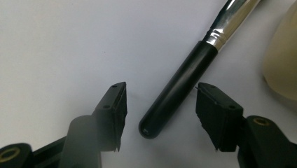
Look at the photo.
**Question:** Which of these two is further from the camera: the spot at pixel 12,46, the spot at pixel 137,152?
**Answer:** spot at pixel 12,46

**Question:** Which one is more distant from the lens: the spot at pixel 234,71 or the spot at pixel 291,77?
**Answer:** spot at pixel 234,71

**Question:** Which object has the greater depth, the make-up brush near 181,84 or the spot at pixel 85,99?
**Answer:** spot at pixel 85,99

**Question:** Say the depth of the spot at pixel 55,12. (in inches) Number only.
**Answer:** 5.8

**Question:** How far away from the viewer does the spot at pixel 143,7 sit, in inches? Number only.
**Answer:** 5.2

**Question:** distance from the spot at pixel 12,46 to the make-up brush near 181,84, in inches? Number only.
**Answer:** 6.7

